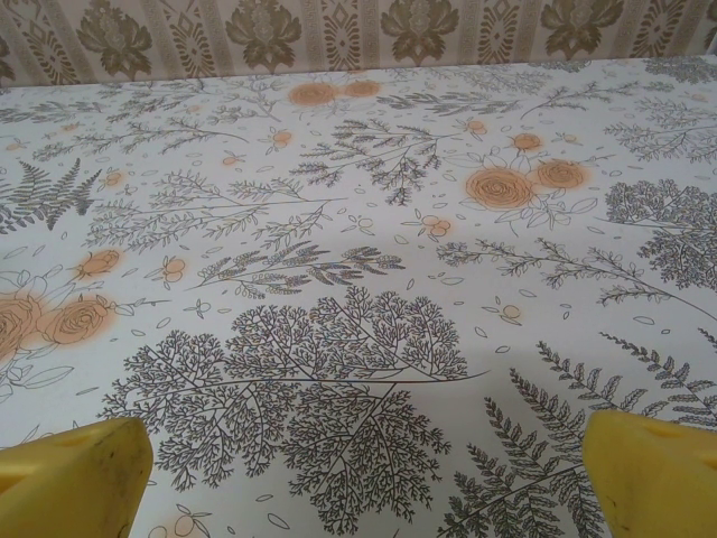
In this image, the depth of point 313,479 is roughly 16 cm.
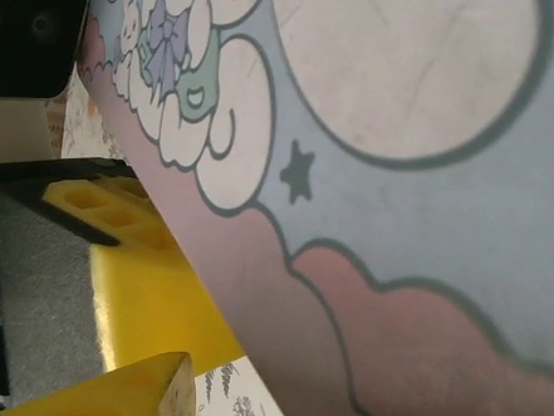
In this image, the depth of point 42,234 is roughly 10 cm.
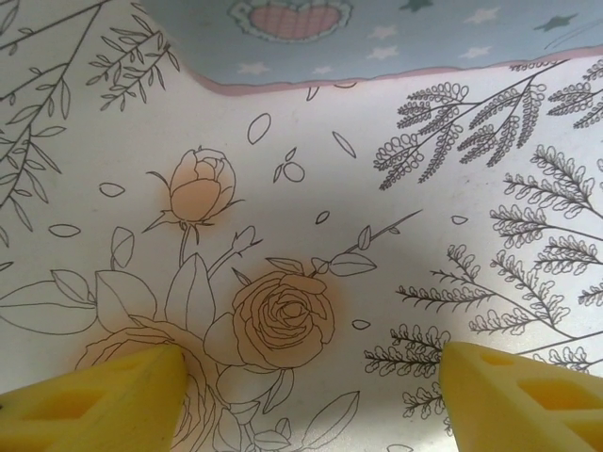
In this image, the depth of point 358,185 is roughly 9 cm.
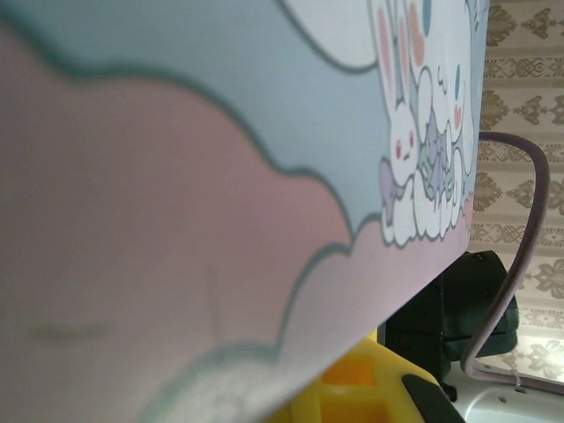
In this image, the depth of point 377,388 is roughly 6 cm.
